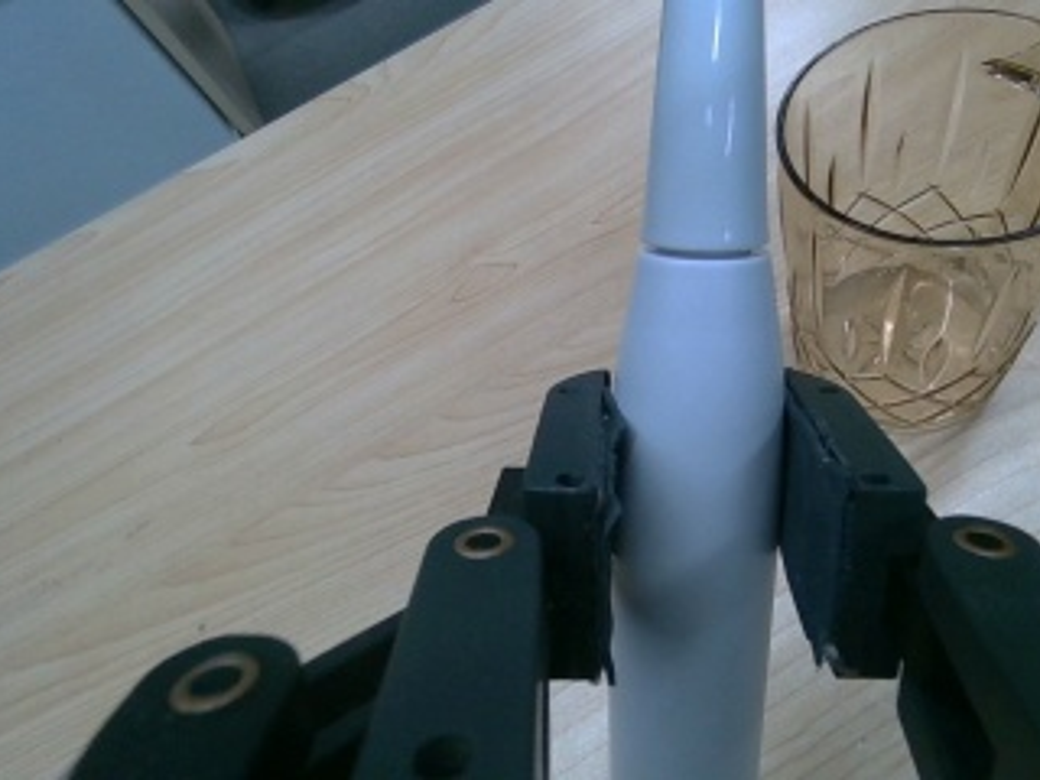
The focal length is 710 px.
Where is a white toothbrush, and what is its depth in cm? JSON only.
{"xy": [700, 326], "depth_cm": 8.6}
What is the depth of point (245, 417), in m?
0.30
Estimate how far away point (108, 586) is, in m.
0.27
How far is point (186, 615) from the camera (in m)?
0.26
